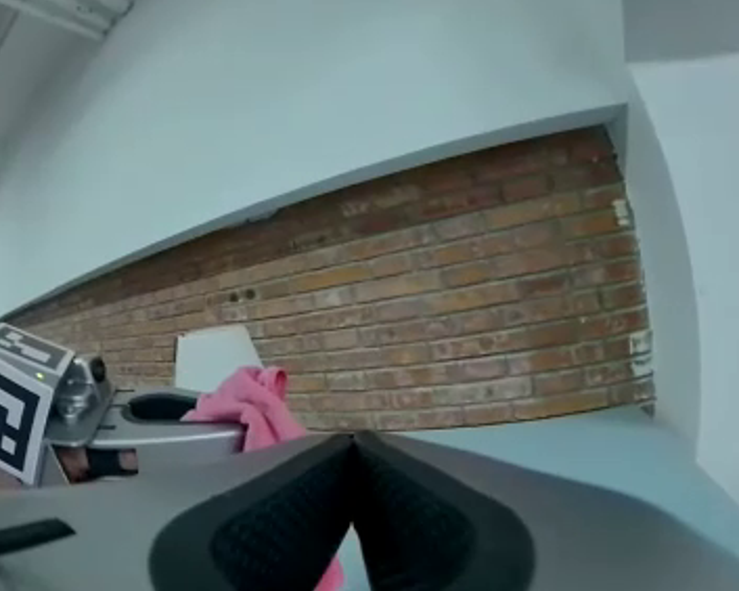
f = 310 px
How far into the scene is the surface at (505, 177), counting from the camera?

Approximately 26.5 inches.

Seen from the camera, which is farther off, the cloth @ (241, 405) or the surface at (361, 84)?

The surface at (361, 84), by depth.

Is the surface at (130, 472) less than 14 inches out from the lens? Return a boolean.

true

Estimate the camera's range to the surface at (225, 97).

That's 29.5 inches.

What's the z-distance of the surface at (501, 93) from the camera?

I'd say 21.3 inches.

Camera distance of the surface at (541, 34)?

The surface at (541, 34) sits about 19.5 inches away.

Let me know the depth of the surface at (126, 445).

Roughly 5.6 inches from the viewpoint.

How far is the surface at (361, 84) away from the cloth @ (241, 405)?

They're about 27.8 inches apart.

